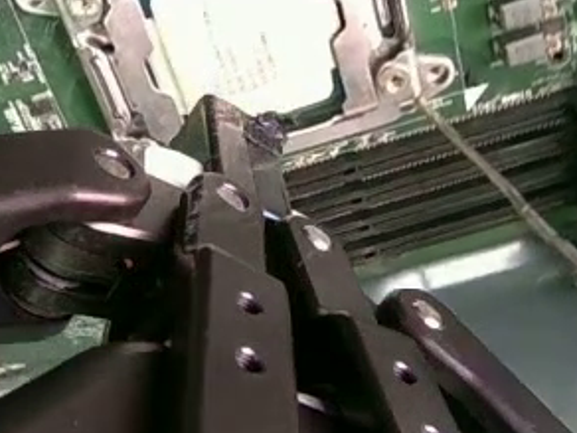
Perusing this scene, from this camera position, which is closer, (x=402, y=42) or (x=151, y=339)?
(x=151, y=339)

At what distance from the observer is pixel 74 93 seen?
207mm

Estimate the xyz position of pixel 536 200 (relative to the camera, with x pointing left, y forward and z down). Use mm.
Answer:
(-72, 244, -5)

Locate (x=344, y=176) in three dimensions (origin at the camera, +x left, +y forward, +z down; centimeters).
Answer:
(-1.6, 23.0, -1.1)

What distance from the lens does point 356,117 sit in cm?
22.0

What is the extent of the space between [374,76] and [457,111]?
29mm

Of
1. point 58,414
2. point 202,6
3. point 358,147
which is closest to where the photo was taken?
point 58,414

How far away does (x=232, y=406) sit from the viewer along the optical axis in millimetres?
75

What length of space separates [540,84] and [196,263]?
0.157 m

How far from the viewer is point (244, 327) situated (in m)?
0.088

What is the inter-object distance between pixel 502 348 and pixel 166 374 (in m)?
0.165

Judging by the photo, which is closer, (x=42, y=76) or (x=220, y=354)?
(x=220, y=354)

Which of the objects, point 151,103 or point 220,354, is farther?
point 151,103

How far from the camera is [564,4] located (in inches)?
8.39

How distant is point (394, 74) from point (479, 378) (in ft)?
0.370

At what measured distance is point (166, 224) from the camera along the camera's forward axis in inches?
4.55

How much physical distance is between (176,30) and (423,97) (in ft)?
0.233

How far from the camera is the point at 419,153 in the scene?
0.756 ft

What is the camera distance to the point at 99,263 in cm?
10.6

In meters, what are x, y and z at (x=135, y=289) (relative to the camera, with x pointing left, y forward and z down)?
(0.022, 0.112, 0.011)

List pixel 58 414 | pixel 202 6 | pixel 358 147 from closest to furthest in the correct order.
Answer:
pixel 58 414
pixel 202 6
pixel 358 147

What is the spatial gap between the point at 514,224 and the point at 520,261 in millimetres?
13

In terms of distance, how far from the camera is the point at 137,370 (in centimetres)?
8.2
